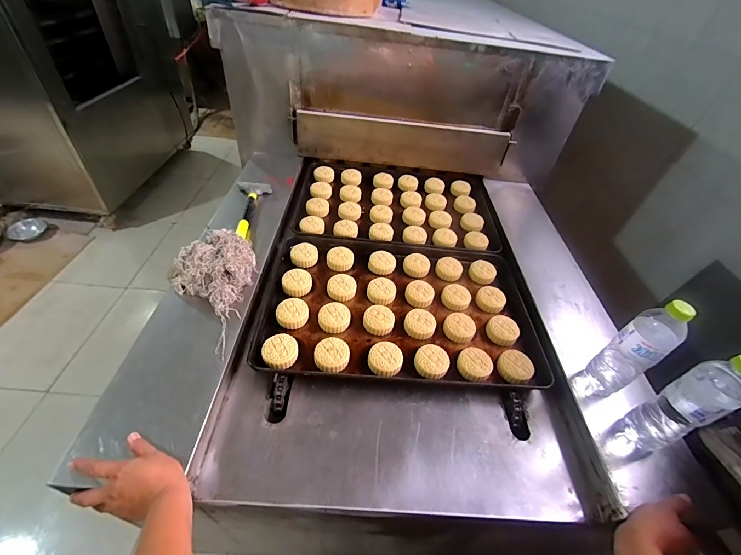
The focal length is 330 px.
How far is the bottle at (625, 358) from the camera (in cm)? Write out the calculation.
Opposite edges: (576, 398), (689, 304)
Real size ≈ 25.5 cm
Size in pixels = √((689 - 576)² + (398 - 304)²) = 147 px
Distance = focal length × real size / size in pixels = 330 × 25.5 / 147 = 57.2 cm
